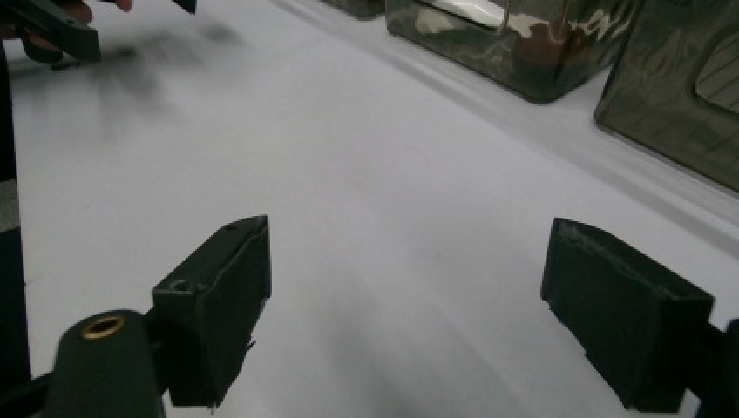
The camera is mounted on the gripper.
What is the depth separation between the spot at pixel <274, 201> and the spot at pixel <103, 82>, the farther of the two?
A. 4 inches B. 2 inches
A. 4 inches
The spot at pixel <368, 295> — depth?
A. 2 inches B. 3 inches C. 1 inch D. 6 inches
D. 6 inches
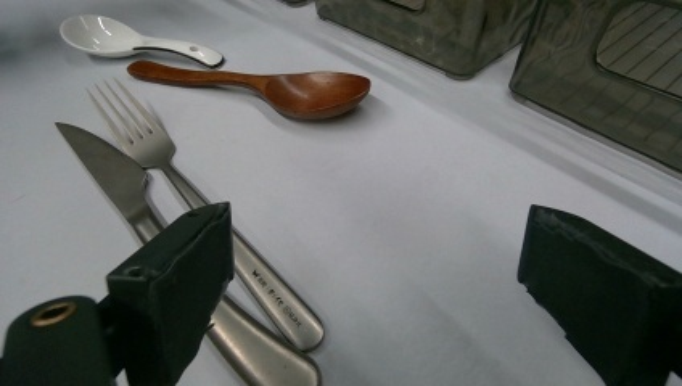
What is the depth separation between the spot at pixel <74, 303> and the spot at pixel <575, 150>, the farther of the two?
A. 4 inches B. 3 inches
A. 4 inches
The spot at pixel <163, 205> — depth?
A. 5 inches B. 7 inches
B. 7 inches
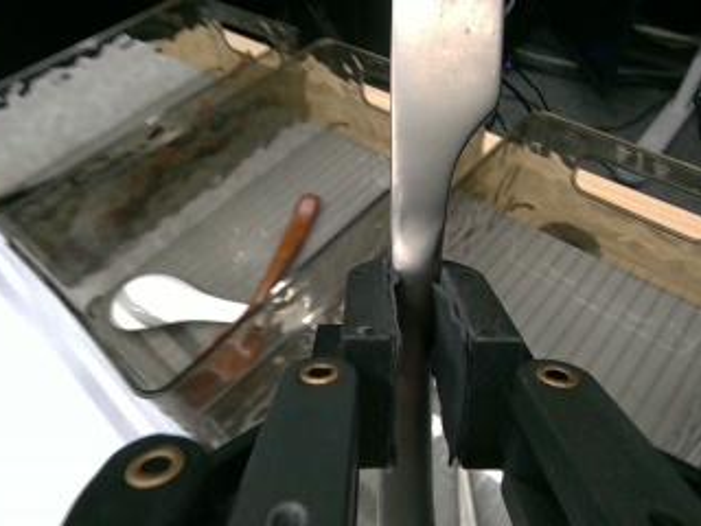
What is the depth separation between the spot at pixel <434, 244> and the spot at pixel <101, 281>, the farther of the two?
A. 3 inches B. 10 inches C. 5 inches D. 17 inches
B. 10 inches
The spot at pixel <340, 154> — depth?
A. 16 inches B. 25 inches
A. 16 inches
